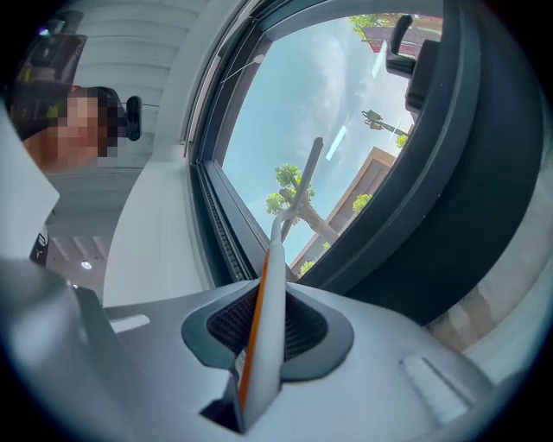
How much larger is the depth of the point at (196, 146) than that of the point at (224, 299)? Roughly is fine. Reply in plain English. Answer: Roughly 48 centimeters.
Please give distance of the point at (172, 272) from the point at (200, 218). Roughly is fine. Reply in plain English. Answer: About 18 centimeters, straight-line.
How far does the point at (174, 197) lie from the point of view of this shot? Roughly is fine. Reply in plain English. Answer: Its depth is about 42 centimeters.
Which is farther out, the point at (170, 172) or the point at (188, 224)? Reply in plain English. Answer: The point at (170, 172) is further.
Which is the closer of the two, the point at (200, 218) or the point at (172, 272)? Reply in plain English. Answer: The point at (172, 272) is closer to the camera.
